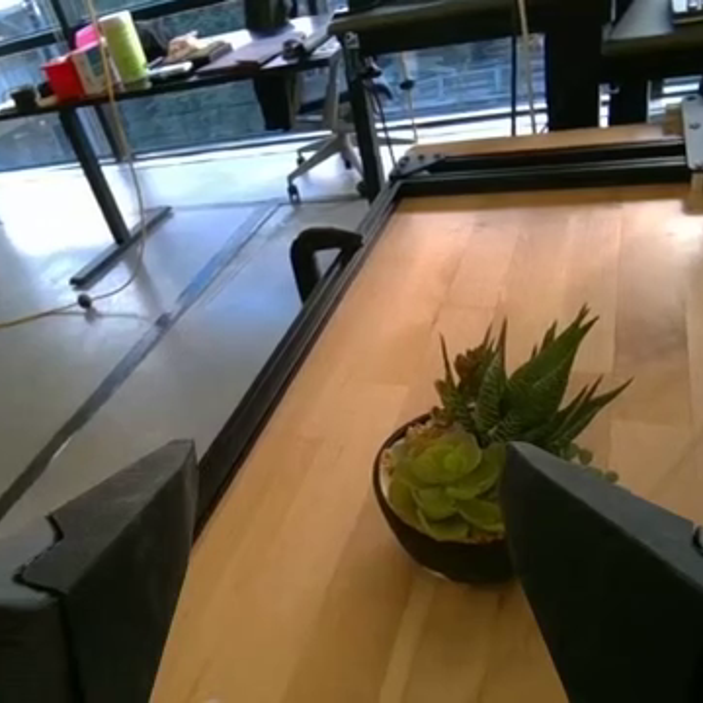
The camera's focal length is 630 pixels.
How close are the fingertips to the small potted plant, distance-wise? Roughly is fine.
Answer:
around 23 cm
